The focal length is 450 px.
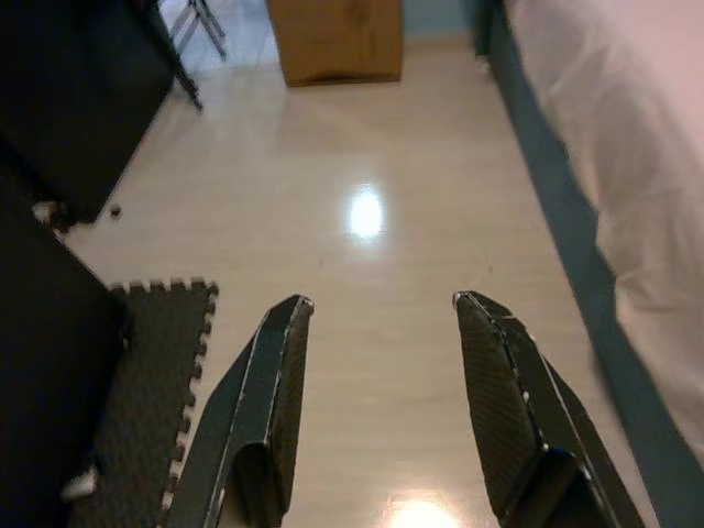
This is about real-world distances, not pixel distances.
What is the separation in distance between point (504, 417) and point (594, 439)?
0.016m

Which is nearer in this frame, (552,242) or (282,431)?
(282,431)

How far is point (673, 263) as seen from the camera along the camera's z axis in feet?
2.122

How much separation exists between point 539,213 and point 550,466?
120.3 cm

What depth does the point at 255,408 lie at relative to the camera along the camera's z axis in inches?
2.87

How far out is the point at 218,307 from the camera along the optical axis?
1.105m

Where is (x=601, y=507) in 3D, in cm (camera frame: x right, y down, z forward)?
(3.4, 3.3, 6.2)

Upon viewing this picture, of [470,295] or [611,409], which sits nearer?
[470,295]

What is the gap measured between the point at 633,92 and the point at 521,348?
0.844m

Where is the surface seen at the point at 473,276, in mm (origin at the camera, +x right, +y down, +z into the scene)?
(279, 25, 1068)

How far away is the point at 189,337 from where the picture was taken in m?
1.061

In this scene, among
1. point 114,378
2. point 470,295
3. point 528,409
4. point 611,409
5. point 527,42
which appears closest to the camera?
point 528,409

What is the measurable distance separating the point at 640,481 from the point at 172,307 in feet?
3.399

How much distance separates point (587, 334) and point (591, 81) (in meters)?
0.501

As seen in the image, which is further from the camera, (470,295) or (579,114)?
(579,114)

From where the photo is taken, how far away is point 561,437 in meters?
0.068

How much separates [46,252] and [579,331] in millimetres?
1051

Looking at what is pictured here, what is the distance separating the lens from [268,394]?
0.075 meters

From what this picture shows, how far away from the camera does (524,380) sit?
0.076m

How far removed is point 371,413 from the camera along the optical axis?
0.890m

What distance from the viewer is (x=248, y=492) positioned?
73 millimetres

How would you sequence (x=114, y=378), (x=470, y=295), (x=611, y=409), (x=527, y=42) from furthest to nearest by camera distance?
(x=527, y=42), (x=114, y=378), (x=611, y=409), (x=470, y=295)

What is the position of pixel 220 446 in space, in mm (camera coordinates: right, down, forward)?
(-20, 27, 68)
